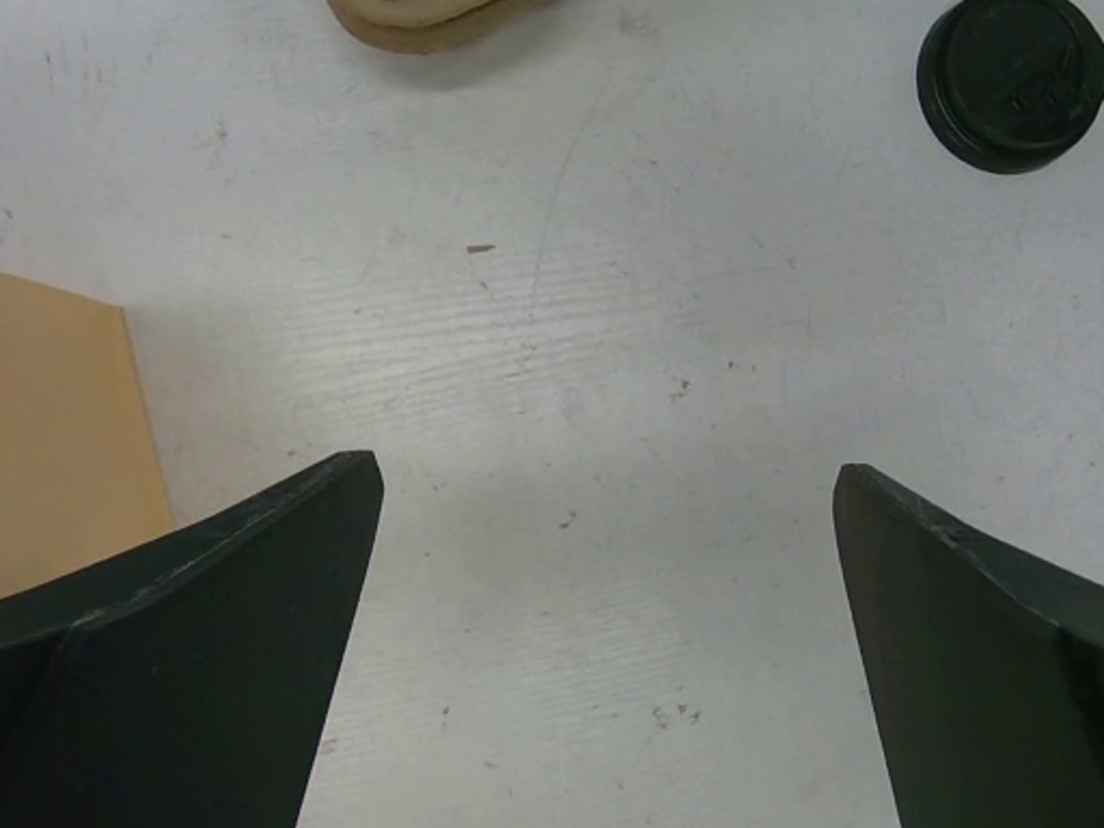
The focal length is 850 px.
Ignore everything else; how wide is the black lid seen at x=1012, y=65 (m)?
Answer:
0.089 m.
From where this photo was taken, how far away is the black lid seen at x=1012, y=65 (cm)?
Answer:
40.4 cm.
